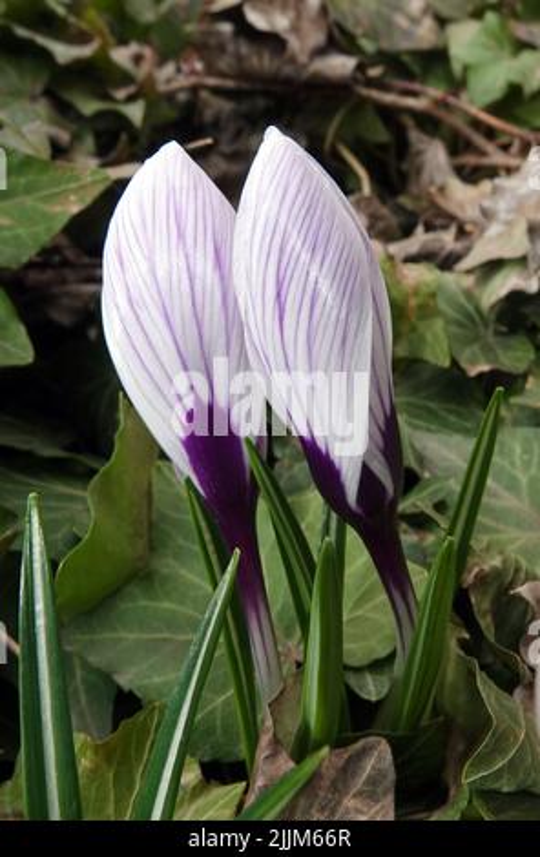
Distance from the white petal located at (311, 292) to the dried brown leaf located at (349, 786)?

8 centimeters

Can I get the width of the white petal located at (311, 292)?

2 centimeters

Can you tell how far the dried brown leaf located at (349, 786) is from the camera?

36 centimeters

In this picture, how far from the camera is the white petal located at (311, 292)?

34 centimeters

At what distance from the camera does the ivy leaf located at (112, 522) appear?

41 centimeters

